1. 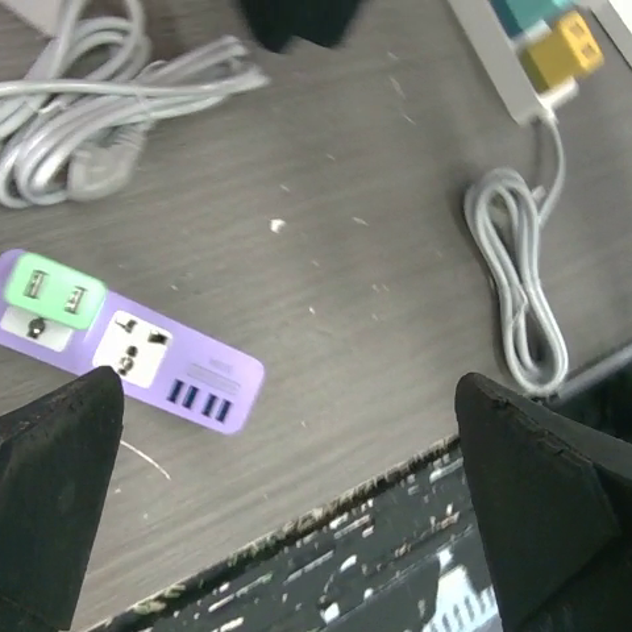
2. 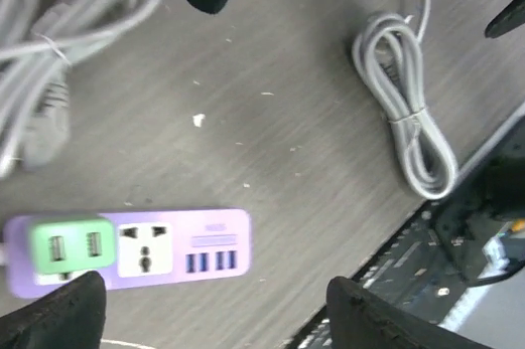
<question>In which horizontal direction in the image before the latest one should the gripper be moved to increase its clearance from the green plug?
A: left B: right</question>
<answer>B</answer>
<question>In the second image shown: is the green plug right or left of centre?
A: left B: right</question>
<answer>A</answer>
